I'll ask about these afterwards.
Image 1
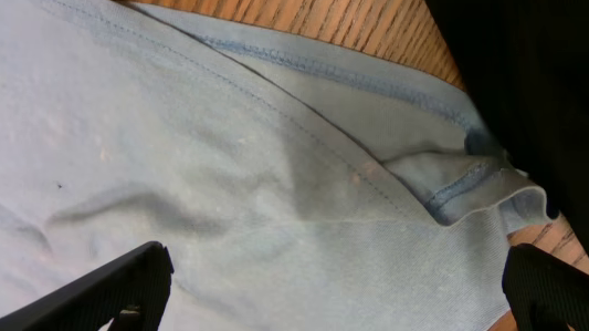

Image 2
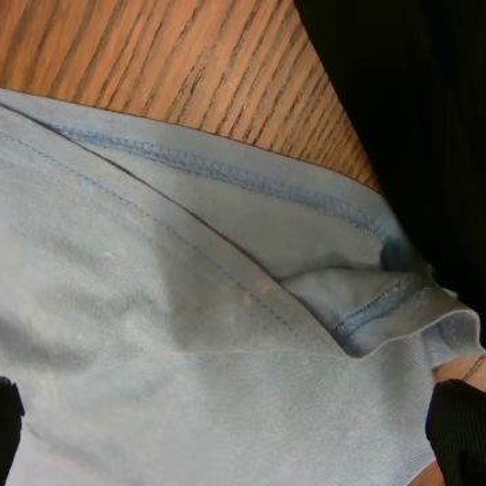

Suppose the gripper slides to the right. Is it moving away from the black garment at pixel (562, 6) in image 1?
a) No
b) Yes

a) No

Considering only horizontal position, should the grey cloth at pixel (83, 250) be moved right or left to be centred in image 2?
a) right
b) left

a) right

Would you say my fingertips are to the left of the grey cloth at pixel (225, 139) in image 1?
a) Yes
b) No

b) No

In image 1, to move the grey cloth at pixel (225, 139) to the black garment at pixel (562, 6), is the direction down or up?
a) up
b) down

a) up

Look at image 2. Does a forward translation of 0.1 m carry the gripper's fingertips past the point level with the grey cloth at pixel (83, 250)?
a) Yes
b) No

a) Yes

